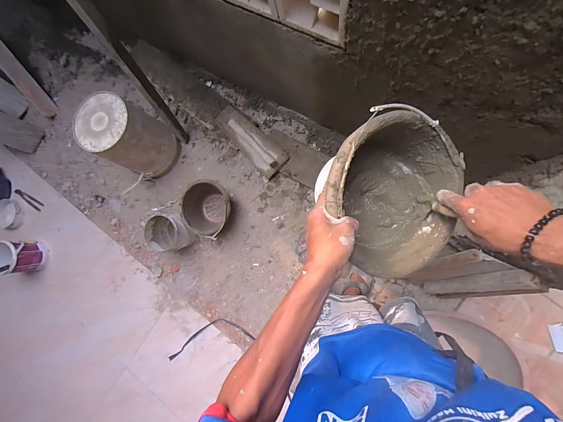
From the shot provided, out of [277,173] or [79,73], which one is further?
[79,73]

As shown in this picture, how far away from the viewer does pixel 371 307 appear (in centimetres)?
65.1

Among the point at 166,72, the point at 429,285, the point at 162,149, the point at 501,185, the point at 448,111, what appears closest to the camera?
the point at 501,185

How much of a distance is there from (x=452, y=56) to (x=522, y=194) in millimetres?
364

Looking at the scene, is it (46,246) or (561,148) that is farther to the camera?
(46,246)

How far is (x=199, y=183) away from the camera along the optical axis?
1169 mm

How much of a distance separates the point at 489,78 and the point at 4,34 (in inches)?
84.03

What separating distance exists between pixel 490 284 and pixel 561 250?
70.7 centimetres

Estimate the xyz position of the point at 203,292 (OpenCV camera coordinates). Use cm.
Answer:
(-40.1, 41.7, 134.5)

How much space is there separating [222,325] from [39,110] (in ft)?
5.016

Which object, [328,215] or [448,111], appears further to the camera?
[448,111]

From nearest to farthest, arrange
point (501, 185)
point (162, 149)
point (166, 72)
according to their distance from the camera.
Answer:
point (501, 185) < point (162, 149) < point (166, 72)

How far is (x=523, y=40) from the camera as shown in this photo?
43.2cm

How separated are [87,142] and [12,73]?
0.759 meters

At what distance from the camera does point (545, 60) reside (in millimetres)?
448

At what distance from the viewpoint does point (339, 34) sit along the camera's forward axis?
0.641 m

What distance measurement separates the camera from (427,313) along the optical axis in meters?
1.188

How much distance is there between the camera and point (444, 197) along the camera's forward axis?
38.0 cm

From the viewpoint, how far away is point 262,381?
0.300 meters

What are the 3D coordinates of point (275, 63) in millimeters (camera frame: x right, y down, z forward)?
(-21, -521, 929)

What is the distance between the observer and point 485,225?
323 mm

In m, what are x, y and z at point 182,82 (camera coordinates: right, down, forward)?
(-0.512, -0.659, 1.350)

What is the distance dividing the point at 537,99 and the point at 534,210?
387mm
